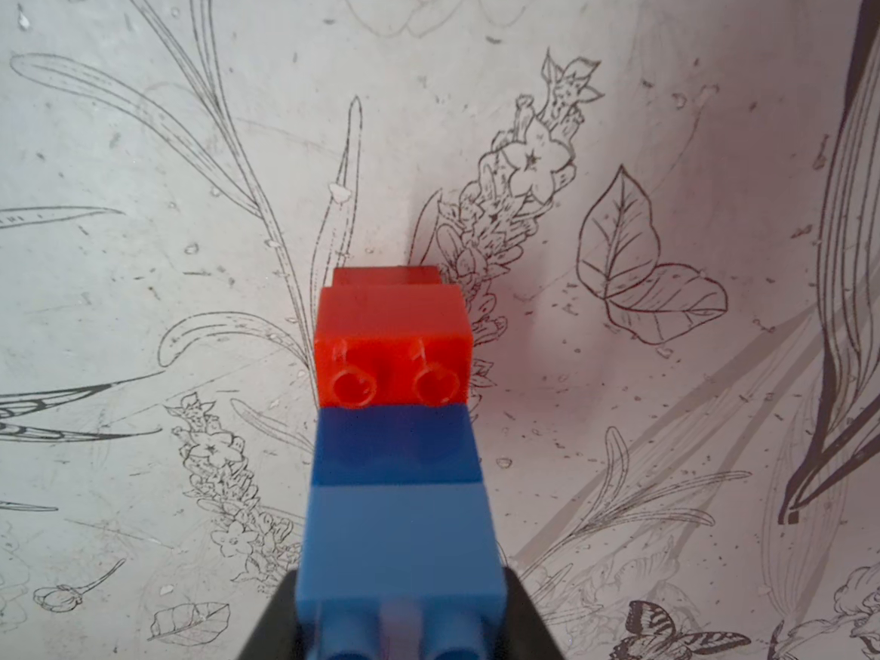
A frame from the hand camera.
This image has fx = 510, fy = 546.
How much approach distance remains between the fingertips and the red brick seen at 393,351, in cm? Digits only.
2.6

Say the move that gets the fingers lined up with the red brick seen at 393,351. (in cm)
left: 0.2, then up: 3.5

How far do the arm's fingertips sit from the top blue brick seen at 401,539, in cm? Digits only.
1.7

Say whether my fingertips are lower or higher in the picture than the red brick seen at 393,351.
lower

